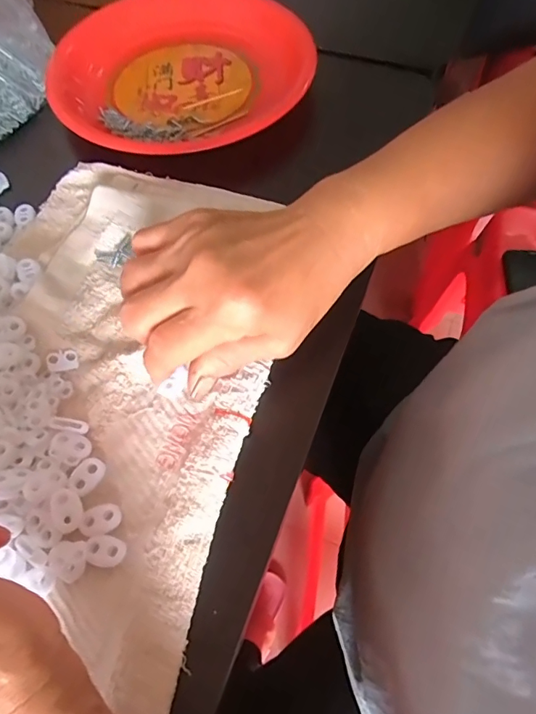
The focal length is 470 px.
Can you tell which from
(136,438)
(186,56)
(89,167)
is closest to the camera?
(136,438)

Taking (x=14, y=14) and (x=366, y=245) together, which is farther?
(x=14, y=14)

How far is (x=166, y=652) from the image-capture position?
0.22 meters

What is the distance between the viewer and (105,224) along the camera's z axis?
33.9 cm

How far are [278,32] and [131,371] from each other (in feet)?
1.16

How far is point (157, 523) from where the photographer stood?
0.25 m

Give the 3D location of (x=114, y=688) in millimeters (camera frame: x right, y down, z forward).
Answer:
(-72, 155, 216)

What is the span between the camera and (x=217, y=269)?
0.22 meters

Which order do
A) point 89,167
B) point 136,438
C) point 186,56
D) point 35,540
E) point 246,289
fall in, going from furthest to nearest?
point 186,56, point 89,167, point 136,438, point 35,540, point 246,289

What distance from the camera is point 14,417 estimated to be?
0.27m

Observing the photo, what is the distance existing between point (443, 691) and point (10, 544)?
0.21m

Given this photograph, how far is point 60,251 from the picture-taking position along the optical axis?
12.93 inches

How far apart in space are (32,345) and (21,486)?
0.09 meters

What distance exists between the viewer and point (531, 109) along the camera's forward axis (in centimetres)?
28.1

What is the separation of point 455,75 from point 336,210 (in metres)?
1.24

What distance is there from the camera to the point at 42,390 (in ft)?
0.92

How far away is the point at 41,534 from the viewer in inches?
9.60

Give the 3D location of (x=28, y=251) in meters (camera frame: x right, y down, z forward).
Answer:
(-0.173, -0.076, 0.340)

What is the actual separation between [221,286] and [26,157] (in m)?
0.31

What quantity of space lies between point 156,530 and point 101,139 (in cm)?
29.7

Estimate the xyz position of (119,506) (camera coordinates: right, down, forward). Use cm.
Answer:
(-8.2, 8.2, 25.5)

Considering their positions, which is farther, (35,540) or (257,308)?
(35,540)
